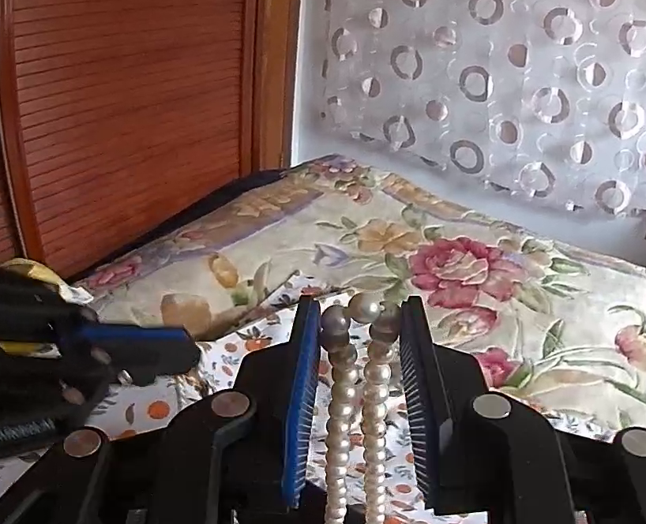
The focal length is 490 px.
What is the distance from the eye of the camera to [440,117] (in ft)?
6.552

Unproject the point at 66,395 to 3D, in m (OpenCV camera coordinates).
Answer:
(-0.087, 0.048, 0.145)

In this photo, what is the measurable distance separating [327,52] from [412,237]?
4.364ft

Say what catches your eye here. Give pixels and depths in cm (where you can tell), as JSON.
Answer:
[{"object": "circle-patterned curtain", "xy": [584, 39], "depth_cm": 151.2}, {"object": "pearl necklace", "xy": [373, 427]}]

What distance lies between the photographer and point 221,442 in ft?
0.239

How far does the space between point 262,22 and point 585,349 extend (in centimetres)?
114.9

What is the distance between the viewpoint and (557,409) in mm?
746

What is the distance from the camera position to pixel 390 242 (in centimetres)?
120.0

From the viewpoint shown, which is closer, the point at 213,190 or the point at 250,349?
the point at 250,349

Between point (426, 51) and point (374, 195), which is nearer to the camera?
point (374, 195)

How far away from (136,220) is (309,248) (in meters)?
0.430

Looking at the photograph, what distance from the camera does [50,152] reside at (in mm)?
860

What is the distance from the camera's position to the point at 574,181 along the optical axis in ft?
5.857

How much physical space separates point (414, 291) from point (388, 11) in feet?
4.703

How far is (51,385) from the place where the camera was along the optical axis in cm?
14.6

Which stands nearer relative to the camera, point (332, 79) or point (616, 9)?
point (616, 9)

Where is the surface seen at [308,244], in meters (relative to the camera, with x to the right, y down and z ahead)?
(-0.034, -0.041, 1.137)

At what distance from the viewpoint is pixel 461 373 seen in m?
0.092
